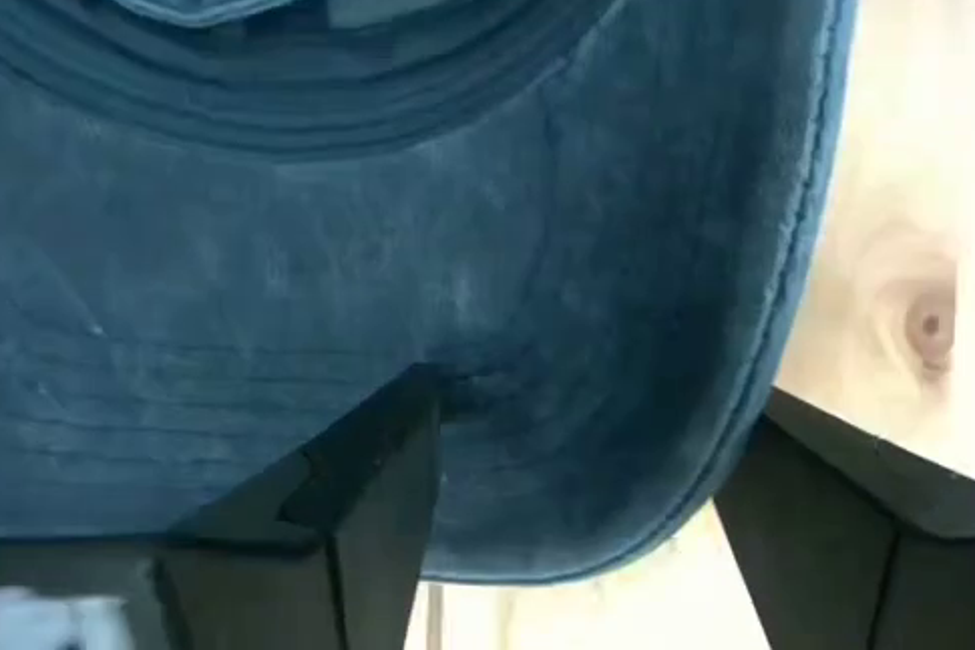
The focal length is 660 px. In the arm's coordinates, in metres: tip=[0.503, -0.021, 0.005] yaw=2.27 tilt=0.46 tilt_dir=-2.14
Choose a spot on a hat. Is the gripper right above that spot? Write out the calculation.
Hat: pixel (250, 190)
Going straight down, the gripper lands at: (581, 394)
Offset right in the picture ≈ -0.056 m
Offset up in the picture ≈ 0.034 m
Picture right, in the arm's axes = (cos(yaw), sin(yaw)) = (cos(2.27), sin(2.27)) = (-0.644, 0.765)
Picture up, in the arm's axes = (-sin(yaw), cos(yaw)) = (-0.765, -0.644)
Move = offset right × picture right + offset up × picture up = -0.056 × (-0.644, 0.765) + 0.034 × (-0.765, -0.644) = (0.010, -0.065) m
Goal = tip + move = (0.503, -0.021) + (0.010, -0.065) = (0.513, -0.086) m
Length of the move = √(0.010² + (-0.065)²) = 0.066 m
Lined up (within 0.02 m)? 0.066 ≥ 0.02, so no
